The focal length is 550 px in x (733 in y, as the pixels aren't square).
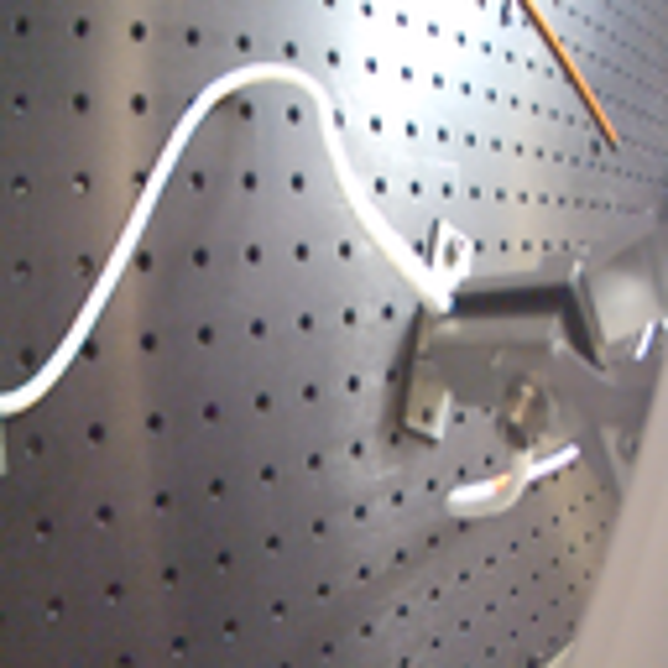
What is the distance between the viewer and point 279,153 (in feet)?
0.81

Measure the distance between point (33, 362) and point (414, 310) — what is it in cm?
19.0

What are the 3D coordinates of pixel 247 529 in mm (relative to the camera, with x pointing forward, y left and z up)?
(237, 41, -64)

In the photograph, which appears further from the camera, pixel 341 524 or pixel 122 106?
pixel 341 524

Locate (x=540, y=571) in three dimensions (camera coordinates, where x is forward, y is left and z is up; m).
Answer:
(0.362, -0.144, -0.126)

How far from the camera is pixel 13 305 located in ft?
0.60

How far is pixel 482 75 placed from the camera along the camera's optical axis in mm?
331

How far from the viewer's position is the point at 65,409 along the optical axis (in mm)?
193

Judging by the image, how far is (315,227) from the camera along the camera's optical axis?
25.9 cm

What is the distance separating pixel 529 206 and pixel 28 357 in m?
0.31

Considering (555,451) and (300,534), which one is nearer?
(300,534)

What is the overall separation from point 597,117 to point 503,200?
15.2 cm

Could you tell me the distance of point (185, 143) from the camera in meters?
0.22

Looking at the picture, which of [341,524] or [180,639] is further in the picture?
[341,524]

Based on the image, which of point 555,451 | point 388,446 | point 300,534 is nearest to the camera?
point 300,534

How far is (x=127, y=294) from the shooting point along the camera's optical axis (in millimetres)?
208

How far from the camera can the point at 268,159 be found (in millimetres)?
244

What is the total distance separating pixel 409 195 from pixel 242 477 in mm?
143

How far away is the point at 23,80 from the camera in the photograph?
182 mm

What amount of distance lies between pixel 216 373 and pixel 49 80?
0.379 ft

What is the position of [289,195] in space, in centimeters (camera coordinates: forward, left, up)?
(25.1, 2.3, 5.0)

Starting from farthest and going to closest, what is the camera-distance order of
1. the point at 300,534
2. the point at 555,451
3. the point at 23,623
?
the point at 555,451
the point at 300,534
the point at 23,623

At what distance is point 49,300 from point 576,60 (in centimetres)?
40.5
